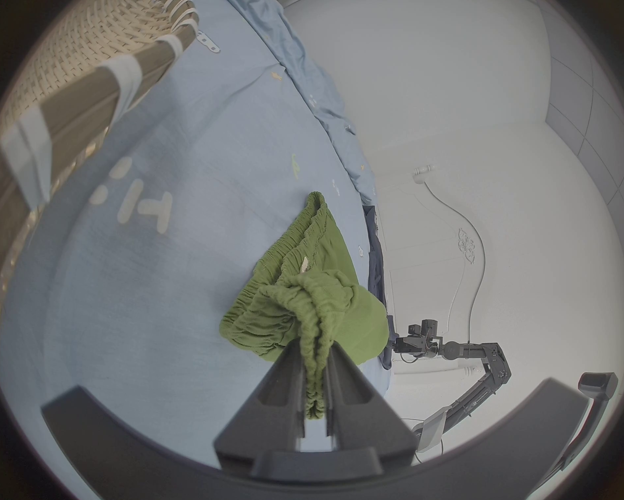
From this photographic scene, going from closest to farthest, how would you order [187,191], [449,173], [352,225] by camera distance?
[187,191], [352,225], [449,173]

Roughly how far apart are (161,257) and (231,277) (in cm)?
5.3

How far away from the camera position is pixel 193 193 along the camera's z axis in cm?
10.4

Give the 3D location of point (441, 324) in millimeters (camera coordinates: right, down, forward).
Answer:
(700, 402, 739)

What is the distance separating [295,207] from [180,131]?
6.28 inches

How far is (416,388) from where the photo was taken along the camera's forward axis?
0.652 meters

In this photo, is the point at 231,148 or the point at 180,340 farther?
the point at 231,148

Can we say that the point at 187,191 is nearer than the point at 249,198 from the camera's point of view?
Yes

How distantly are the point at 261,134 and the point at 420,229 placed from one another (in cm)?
111.7

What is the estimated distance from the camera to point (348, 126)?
1.924 feet

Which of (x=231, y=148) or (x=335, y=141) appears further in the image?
(x=335, y=141)

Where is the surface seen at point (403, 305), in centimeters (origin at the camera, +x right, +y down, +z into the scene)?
(53.0, 32.0, 89.0)

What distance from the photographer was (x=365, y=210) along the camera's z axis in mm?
802

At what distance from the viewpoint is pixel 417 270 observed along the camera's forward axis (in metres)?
0.921

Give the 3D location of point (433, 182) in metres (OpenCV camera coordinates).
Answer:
(0.913, -0.508, 1.063)

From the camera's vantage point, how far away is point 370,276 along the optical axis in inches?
24.09

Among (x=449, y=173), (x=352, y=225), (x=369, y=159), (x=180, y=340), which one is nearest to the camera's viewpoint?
(x=180, y=340)

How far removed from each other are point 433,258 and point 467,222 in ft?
1.122

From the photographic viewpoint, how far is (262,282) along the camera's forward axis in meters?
0.141

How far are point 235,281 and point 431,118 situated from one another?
79.38 inches

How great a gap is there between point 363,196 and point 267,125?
68.6cm

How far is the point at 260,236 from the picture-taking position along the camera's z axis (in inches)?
6.31

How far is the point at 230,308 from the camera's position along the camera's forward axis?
114 millimetres
